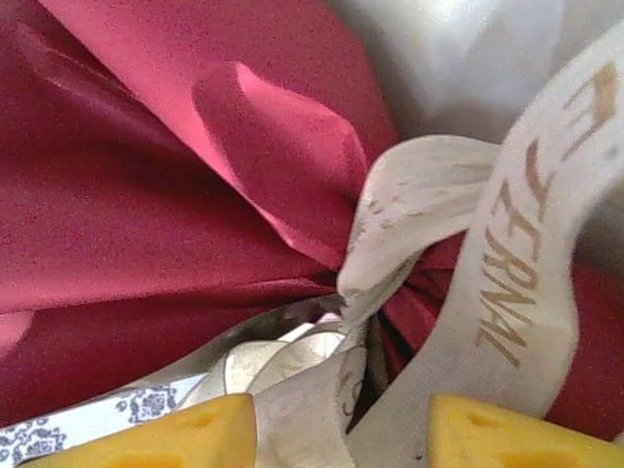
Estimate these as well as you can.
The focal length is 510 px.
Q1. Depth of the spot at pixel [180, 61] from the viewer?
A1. 9.4 cm

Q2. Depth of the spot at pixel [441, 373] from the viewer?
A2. 9.8 cm

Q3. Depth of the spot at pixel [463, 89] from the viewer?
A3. 11.2 cm

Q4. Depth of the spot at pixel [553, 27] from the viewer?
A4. 9.0 cm

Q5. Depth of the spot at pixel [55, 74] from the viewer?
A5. 11.7 cm

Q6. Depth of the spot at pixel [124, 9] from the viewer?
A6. 9.4 cm

